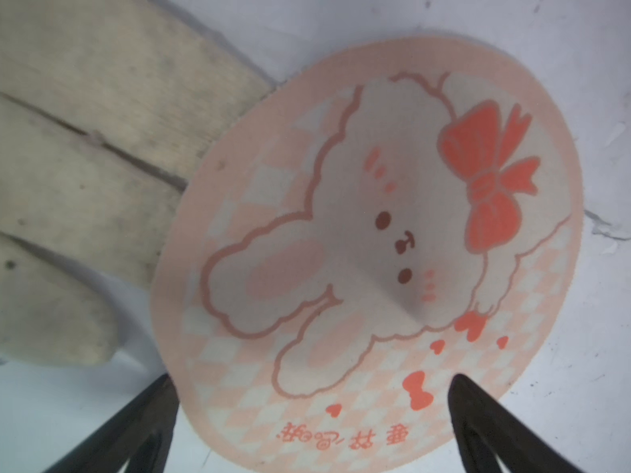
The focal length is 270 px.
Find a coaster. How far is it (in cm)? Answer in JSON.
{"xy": [369, 257], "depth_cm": 9.3}
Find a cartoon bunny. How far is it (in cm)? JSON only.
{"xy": [401, 246], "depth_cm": 9.5}
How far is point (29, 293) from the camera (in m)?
0.070
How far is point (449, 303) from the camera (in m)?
0.111
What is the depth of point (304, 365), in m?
0.101
